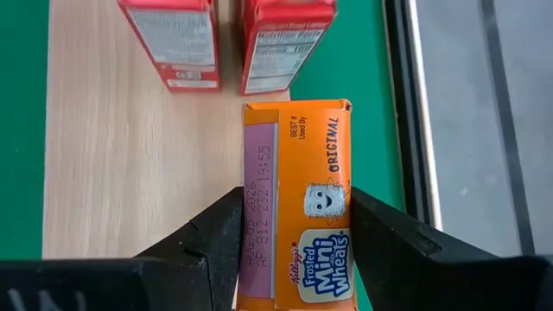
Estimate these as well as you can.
For the spot at pixel 197,144 versus the spot at pixel 437,244, the deeper object is the spot at pixel 197,144.
Ranking the spot at pixel 349,80 and the spot at pixel 191,199 by depth, the farther comes out as the spot at pixel 349,80.
The estimated distance from the spot at pixel 349,80 to the spot at pixel 477,144 is 43.9 inches.
Measured from the camera, the spot at pixel 477,144 is 45.0 inches away.
The spot at pixel 196,142 lies at roughly 9.2 inches from the camera.
Taking depth into account, the spot at pixel 17,72 and the spot at pixel 437,244 are 13.8 inches apart.
